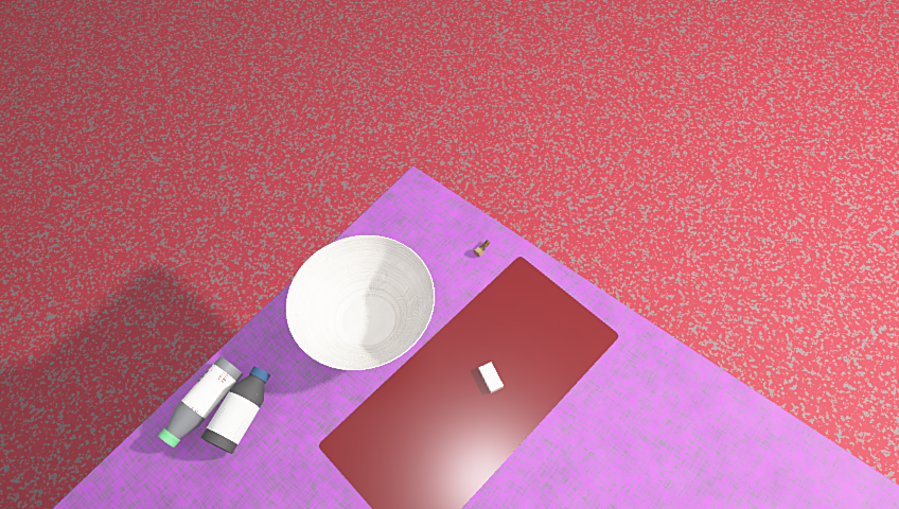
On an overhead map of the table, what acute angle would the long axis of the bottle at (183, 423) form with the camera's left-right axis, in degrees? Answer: 56
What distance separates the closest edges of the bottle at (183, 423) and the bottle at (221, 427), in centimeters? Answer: 0.7
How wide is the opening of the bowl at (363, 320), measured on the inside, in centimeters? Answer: 22.9
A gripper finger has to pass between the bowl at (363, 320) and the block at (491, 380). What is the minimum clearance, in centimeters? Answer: 11.1
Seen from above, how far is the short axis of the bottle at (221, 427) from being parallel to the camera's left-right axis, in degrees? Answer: 28
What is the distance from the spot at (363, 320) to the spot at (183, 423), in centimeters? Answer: 30.9
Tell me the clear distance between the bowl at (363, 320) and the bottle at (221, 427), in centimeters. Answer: 7.9
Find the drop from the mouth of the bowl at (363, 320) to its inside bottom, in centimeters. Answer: 8.3
